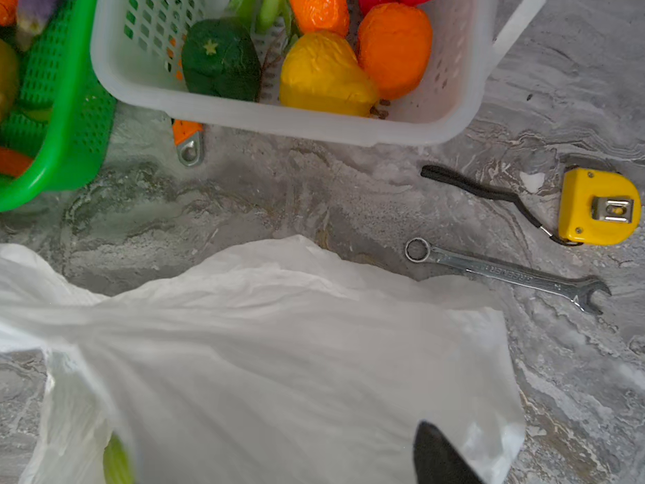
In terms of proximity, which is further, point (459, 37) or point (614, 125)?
point (614, 125)

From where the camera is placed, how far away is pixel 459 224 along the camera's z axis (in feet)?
1.052

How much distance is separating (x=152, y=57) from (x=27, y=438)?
0.353 metres

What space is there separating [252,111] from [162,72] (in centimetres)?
11.7

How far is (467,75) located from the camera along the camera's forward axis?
0.223 m

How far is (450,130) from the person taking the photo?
0.726 feet

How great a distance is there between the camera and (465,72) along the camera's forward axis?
0.226 m

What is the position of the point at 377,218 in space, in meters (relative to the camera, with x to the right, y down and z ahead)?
(0.050, -0.020, 0.324)

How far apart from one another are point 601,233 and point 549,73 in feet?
0.470

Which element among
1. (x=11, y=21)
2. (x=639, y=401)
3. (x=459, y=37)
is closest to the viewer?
(x=459, y=37)

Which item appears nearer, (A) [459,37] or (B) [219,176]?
(A) [459,37]

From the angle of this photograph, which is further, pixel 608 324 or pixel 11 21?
pixel 11 21

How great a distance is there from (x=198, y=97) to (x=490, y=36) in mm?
190

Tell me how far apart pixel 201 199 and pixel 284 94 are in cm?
12.7

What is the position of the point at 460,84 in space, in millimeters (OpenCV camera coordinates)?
(87, -94, 227)

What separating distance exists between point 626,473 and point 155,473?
389 mm

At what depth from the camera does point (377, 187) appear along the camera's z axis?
12.82 inches

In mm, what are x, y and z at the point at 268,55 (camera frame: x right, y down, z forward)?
(-51, -163, 325)

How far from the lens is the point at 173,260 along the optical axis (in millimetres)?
328

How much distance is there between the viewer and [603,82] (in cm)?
32.5

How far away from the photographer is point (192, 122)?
32.3cm

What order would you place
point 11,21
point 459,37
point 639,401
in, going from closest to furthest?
point 459,37
point 639,401
point 11,21

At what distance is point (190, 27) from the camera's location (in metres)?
0.285
